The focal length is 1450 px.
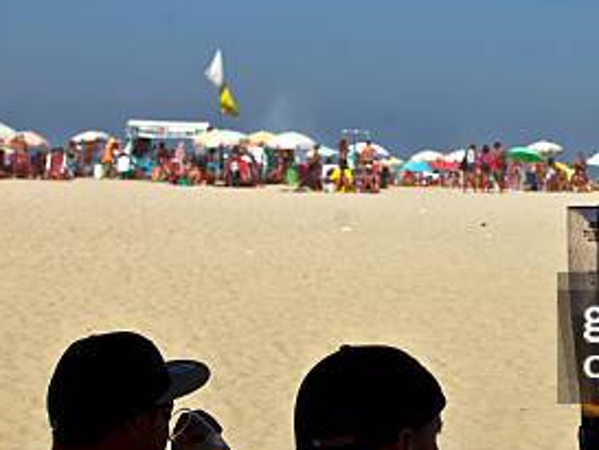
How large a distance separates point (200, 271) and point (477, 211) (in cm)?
1434

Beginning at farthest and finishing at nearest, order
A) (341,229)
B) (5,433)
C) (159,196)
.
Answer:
(159,196), (341,229), (5,433)

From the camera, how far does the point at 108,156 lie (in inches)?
1851

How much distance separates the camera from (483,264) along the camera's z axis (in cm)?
1673

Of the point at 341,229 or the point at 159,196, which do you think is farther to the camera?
the point at 159,196

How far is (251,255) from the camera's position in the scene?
17254 millimetres

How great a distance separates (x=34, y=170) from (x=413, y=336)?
35.2 m

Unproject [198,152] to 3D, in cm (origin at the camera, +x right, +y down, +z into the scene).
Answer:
(-344, -249, 5028)

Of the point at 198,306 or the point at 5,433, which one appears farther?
the point at 198,306

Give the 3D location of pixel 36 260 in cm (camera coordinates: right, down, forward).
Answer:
(-289, 38, 1639)

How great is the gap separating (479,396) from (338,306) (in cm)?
400

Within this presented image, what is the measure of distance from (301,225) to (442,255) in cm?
555

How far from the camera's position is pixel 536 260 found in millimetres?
17479

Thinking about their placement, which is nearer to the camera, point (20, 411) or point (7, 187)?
point (20, 411)

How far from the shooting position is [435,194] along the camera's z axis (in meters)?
38.9

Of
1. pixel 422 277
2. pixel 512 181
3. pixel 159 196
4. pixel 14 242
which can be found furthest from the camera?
pixel 512 181

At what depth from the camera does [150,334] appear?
438 inches

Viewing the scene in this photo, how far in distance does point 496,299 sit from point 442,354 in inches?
129

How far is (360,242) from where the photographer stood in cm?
1958

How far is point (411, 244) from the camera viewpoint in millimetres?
19349

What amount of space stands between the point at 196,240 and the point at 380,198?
15.5 metres

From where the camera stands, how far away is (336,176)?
38058 mm

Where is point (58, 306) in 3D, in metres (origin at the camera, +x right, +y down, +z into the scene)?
(-2.04, 0.69, 12.57)
